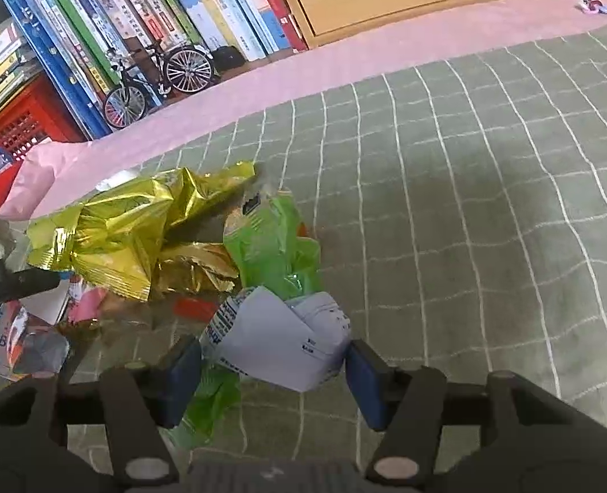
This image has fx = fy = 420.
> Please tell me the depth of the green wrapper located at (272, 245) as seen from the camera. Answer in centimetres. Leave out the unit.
13.8
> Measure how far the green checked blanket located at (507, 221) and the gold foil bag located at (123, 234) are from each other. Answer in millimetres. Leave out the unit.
220
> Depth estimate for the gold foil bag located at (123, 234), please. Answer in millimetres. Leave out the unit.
241
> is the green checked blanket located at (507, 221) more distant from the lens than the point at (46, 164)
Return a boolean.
false
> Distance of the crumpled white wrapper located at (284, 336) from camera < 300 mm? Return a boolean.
true
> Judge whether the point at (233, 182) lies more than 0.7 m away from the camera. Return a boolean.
false
